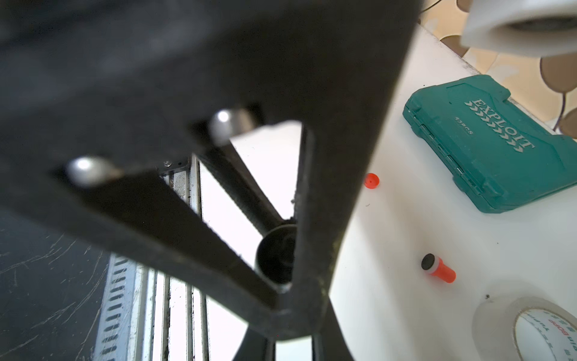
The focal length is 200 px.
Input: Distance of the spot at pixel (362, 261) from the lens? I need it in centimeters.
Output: 29.3 centimeters
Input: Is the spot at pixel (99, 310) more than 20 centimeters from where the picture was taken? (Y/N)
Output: Y
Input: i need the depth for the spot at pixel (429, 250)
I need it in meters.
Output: 0.297 meters
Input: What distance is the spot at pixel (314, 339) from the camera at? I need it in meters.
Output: 0.062 meters
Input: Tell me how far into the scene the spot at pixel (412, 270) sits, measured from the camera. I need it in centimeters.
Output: 28.5 centimeters
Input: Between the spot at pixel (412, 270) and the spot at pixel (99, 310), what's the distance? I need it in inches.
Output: 17.0 inches
